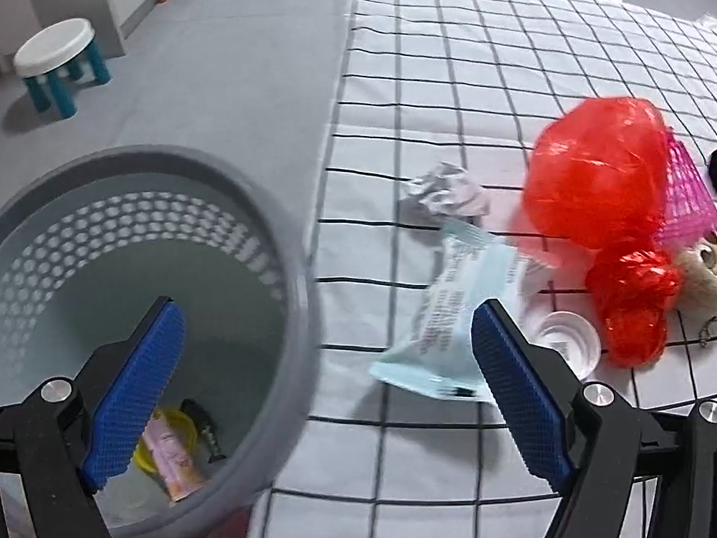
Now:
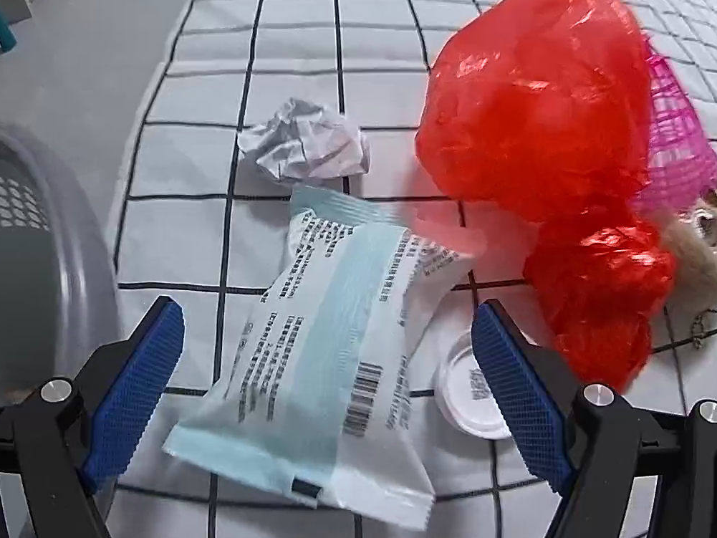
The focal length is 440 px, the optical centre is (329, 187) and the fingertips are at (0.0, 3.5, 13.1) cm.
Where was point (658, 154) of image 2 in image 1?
[673, 207]
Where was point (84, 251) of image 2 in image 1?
[301, 260]
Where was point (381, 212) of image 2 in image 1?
[497, 240]
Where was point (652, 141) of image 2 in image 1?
[669, 199]
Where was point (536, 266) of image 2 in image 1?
[593, 276]
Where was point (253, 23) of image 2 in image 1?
[395, 101]
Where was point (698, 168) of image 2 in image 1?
[701, 218]
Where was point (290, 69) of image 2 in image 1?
[425, 140]
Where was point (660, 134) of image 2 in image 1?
[675, 194]
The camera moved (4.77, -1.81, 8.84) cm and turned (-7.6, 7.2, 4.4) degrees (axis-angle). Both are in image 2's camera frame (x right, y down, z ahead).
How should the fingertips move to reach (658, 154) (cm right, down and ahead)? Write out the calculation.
In image 1: (673, 207)
Lens distortion: too large to triangulate
Depth ≈ 13.8 cm
Right of the camera ≈ 13.0 cm
Down from the camera ≈ -1.3 cm
Offset = (right, down, depth) − fingertips = (13.0, -1.3, 13.8) − (0.0, 3.5, 13.1) = (13.0, -4.8, 0.7) cm
Between the fingers? no
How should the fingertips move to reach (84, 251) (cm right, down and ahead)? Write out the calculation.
In image 1: (301, 260)
Lens distortion: too large to triangulate
Depth ≈ 14.3 cm
Right of the camera ≈ -9.0 cm
Down from the camera ≈ 2.4 cm
Offset = (right, down, depth) − fingertips = (-9.0, 2.4, 14.3) − (0.0, 3.5, 13.1) = (-9.0, -1.1, 1.2) cm
Between the fingers? no
